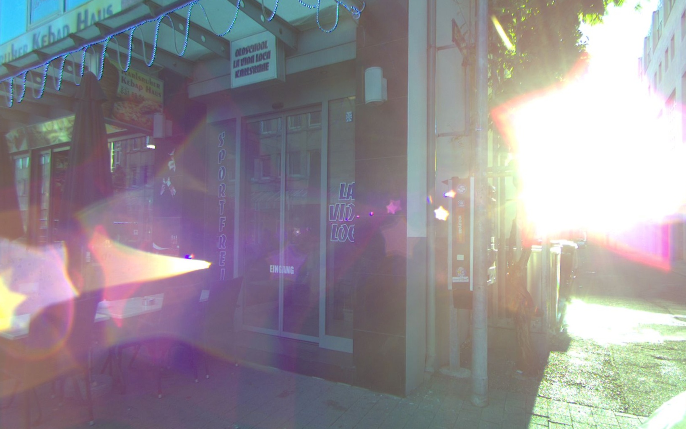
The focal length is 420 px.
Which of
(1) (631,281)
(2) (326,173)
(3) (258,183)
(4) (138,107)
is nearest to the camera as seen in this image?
(2) (326,173)

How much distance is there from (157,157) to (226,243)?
4.62 feet

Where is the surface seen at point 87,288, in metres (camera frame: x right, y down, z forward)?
(-2.60, 0.72, 4.08)

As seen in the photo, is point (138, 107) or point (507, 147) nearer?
point (138, 107)

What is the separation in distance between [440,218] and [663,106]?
3525 cm

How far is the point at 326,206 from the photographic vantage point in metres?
4.55

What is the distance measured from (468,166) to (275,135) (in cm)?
309

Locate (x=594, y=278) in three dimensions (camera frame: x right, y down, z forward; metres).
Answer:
(9.57, 2.35, 16.45)

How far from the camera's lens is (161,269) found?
5.00 m

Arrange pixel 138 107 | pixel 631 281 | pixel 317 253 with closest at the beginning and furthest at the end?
pixel 138 107 → pixel 317 253 → pixel 631 281

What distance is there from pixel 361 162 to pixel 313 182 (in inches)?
126

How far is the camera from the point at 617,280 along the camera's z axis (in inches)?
616

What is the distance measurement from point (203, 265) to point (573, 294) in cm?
1018

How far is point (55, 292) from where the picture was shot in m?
4.67

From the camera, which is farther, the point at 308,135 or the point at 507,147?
the point at 308,135

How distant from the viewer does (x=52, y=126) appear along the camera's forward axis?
668 cm

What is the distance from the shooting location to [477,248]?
12.2 ft

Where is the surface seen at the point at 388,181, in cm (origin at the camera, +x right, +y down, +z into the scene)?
(41, -28, 378)

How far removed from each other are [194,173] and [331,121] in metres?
1.97

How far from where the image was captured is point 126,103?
4.83m

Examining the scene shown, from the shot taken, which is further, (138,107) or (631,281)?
(631,281)

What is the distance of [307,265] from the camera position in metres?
7.09

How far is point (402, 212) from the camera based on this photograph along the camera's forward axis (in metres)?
3.67
